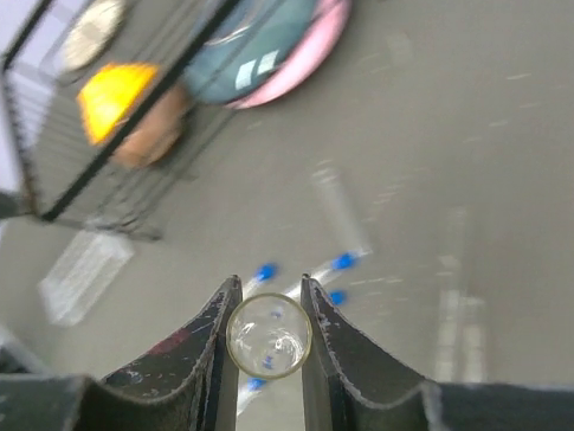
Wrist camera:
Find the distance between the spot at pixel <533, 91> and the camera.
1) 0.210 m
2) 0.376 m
2
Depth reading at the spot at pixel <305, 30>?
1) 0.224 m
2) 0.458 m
2
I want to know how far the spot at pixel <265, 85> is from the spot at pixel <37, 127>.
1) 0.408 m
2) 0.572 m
2
